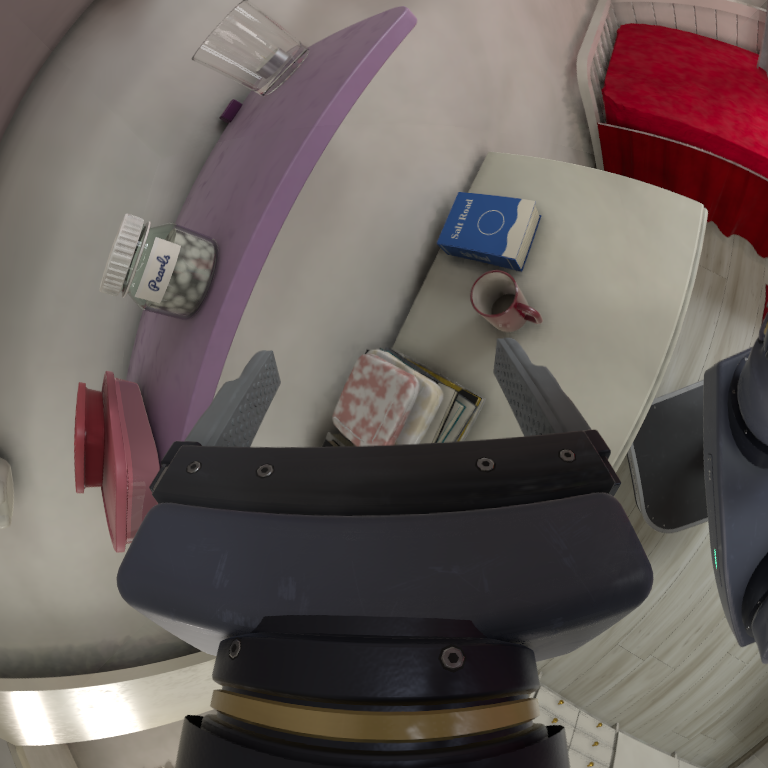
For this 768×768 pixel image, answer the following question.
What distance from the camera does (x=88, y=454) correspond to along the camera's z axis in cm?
21.1

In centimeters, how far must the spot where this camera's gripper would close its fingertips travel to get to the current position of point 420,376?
36.1

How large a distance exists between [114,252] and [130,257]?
0.01 metres

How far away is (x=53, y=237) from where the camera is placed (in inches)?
8.42

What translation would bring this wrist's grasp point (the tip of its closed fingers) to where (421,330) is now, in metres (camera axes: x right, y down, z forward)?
(0.076, -0.097, 0.504)

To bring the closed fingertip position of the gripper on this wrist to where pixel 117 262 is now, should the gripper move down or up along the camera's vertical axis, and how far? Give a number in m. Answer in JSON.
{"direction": "up", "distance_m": 0.058}

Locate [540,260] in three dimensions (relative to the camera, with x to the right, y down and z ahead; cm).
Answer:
(28.6, -22.5, 53.2)

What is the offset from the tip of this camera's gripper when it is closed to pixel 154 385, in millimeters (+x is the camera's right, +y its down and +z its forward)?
(-205, 13, 85)

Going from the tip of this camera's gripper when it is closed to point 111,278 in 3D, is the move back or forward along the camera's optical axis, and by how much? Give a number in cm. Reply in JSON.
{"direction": "back", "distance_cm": 2.1}

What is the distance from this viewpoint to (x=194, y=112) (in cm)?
25.9

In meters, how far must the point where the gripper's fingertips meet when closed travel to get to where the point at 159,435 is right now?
0.20

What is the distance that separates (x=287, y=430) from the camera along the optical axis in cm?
62.9

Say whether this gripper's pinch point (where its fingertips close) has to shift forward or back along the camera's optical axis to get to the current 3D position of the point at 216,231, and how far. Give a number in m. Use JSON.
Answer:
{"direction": "forward", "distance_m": 0.043}

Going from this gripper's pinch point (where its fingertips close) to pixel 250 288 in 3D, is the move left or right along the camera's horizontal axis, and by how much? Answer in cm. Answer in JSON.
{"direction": "left", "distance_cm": 8.0}

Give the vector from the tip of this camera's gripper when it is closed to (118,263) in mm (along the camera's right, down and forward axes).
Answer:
(-153, -58, -24)

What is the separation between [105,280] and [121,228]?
3.2 centimetres

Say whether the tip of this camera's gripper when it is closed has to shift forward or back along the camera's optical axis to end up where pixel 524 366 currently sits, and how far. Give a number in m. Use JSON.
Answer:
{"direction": "back", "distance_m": 0.034}

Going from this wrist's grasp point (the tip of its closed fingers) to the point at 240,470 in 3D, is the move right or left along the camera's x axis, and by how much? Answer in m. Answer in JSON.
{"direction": "left", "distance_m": 0.035}

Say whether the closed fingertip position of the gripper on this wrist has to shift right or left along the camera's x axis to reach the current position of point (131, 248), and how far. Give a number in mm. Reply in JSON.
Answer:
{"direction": "left", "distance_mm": 147}
